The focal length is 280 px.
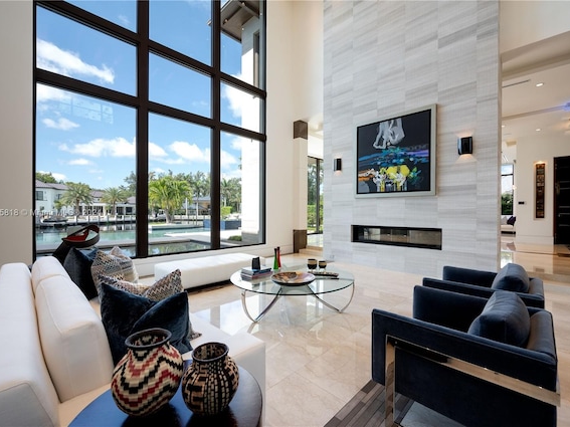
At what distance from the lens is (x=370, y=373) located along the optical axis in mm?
1979

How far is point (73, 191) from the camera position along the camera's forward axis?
4.19 meters

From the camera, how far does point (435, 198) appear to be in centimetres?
455

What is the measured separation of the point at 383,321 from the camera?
5.15ft

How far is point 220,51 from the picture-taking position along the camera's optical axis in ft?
18.6

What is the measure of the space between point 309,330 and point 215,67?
17.0 feet

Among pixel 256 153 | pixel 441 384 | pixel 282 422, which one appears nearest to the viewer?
pixel 441 384

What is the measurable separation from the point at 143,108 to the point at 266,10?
4.02 m

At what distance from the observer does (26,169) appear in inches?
147

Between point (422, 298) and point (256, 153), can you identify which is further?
point (256, 153)

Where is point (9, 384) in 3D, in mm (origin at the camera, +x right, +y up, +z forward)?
(-679, -422, 717)

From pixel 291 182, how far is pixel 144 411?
6476 mm

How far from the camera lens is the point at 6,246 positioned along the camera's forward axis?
363 centimetres

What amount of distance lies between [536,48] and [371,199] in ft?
10.8

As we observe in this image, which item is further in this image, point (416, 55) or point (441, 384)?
point (416, 55)

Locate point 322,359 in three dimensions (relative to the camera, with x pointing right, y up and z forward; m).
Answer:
(0.29, -1.14, 2.17)

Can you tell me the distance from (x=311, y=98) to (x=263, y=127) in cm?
137

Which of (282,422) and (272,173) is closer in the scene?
(282,422)

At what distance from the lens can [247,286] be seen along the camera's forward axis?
9.12 feet

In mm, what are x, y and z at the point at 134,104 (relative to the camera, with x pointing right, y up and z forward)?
(-2399, 1734, 4567)

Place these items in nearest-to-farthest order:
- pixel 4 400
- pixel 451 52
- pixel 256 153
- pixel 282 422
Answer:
pixel 4 400 < pixel 282 422 < pixel 451 52 < pixel 256 153

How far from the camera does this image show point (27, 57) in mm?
3694

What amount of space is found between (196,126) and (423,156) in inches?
164
